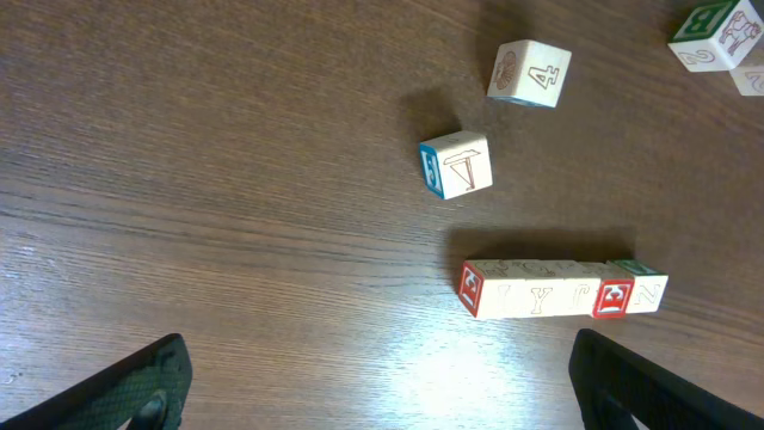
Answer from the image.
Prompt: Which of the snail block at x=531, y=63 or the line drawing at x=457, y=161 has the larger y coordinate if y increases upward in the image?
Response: The snail block

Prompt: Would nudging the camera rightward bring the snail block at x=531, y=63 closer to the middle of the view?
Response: Yes

